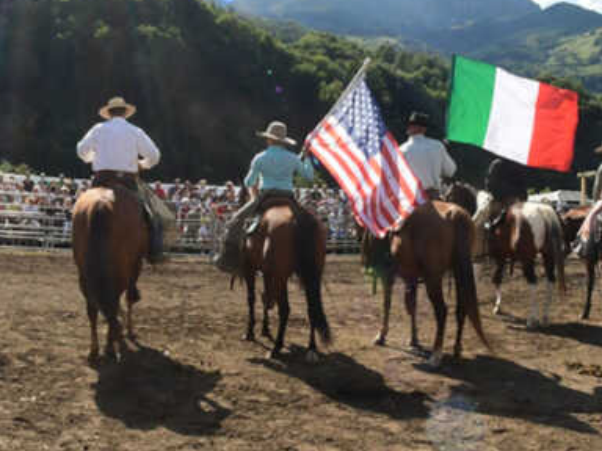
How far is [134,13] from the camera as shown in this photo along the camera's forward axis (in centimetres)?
6553

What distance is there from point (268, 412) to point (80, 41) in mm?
59688

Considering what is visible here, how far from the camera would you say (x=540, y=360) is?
7.45 meters

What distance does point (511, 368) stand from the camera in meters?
7.00

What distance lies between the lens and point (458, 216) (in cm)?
721

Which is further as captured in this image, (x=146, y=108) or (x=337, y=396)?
(x=146, y=108)

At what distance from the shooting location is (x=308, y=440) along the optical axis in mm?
4840

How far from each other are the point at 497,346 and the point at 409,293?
1253 mm

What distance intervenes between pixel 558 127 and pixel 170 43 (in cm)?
5907

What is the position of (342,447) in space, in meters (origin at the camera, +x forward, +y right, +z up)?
(4.75, 0.27, -1.40)

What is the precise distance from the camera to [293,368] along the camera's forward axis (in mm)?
6731

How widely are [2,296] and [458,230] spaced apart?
20.3 ft

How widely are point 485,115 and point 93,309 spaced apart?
465 centimetres

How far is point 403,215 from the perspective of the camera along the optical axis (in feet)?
22.8

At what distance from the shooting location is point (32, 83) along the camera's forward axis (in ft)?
191

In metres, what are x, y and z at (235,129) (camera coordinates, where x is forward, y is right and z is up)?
(64.45, -5.64, 8.48)

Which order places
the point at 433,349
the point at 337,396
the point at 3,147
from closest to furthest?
the point at 337,396 < the point at 433,349 < the point at 3,147

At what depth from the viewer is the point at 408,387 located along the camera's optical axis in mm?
6185

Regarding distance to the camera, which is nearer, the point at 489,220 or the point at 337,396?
the point at 337,396

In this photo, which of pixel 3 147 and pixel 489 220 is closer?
pixel 489 220

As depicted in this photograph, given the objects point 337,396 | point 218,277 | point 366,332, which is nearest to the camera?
point 337,396

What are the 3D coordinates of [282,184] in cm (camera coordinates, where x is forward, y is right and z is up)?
(764, -18, 44)

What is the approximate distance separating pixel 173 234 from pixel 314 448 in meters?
3.86
